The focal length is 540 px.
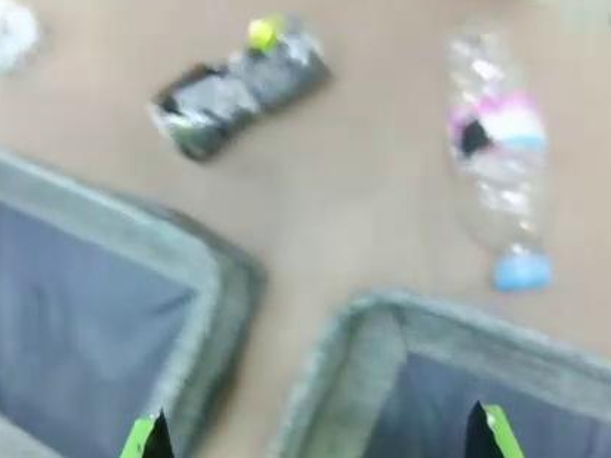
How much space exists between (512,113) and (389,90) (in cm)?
9.6

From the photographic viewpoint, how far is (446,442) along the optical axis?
0.304m

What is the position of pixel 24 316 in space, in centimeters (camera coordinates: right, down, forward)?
(-21.2, 6.3, 37.1)

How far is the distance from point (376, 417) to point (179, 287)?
152 mm

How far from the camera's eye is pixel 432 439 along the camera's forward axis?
306mm

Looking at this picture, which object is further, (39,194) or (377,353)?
(39,194)

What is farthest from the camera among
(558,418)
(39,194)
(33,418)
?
(39,194)

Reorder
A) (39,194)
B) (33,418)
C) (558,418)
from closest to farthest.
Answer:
1. (558,418)
2. (33,418)
3. (39,194)

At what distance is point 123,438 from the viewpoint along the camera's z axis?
33.9 cm

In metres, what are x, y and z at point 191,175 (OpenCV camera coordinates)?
(-0.079, -0.038, 0.373)

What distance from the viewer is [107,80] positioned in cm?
40.4

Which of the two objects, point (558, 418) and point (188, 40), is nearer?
point (558, 418)

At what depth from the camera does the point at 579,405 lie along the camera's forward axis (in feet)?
0.959

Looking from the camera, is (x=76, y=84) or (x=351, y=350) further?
(x=76, y=84)

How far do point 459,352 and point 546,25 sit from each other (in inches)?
9.38

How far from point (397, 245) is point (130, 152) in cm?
20.2

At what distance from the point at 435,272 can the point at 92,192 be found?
0.690 ft

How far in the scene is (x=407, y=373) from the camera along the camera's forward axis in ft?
1.034

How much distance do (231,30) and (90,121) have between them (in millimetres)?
129

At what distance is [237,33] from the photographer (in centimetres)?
39.0

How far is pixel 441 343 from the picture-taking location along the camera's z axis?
0.313 metres

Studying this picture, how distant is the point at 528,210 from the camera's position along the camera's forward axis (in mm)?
321

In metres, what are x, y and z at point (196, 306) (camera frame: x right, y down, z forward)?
(-0.071, 0.050, 0.346)
